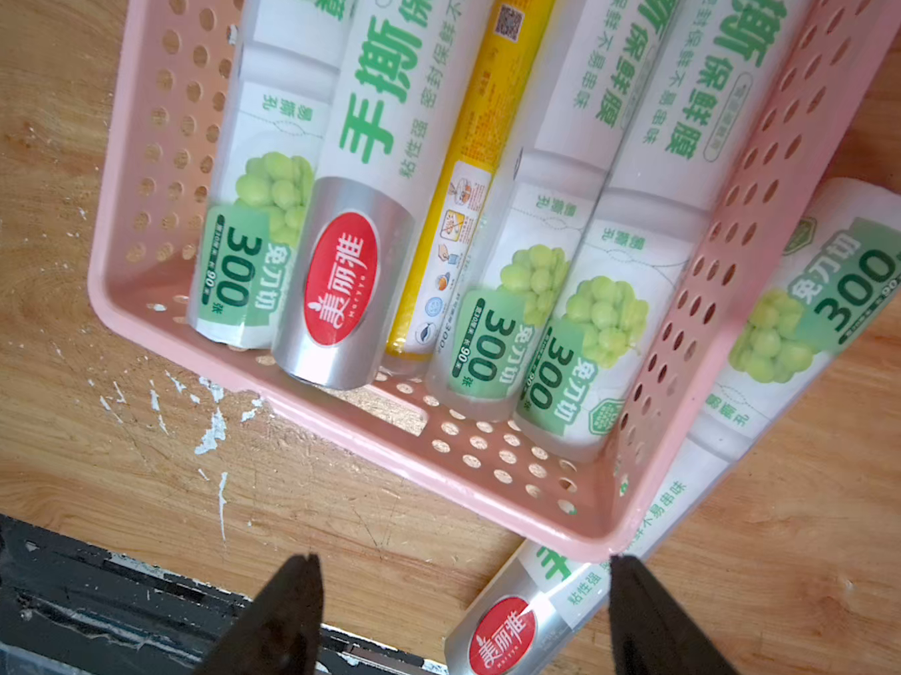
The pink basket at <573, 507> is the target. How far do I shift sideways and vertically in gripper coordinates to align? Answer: Move the gripper 1.7 inches right and 2.5 inches down.
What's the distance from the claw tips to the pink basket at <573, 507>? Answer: Something like 4.4 inches.
